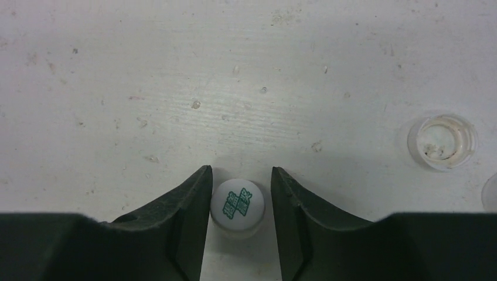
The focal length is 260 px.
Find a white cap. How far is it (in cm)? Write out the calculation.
Pixel: (237, 202)
Edge pixels: (237, 178), (237, 238)
Span in pixels = 238 − 178 = 60 px
Actual span ≈ 3.1 cm
Depth = focal length × actual span ÷ span in pixels = 260 × 3.1 ÷ 60 = 13.4 cm
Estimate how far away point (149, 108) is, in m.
0.16
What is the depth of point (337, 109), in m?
0.15
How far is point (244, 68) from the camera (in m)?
0.16
